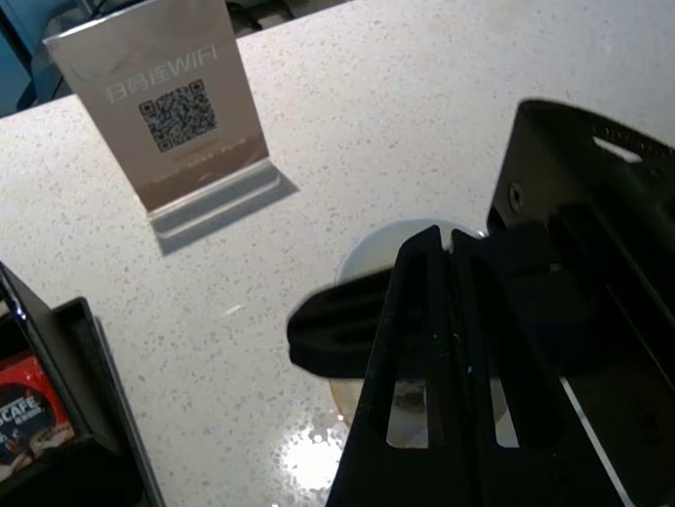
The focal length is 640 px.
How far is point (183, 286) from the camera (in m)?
0.45
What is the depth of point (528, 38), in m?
0.57
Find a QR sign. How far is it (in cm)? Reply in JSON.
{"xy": [179, 116], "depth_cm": 42.3}
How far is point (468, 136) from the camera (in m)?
0.52
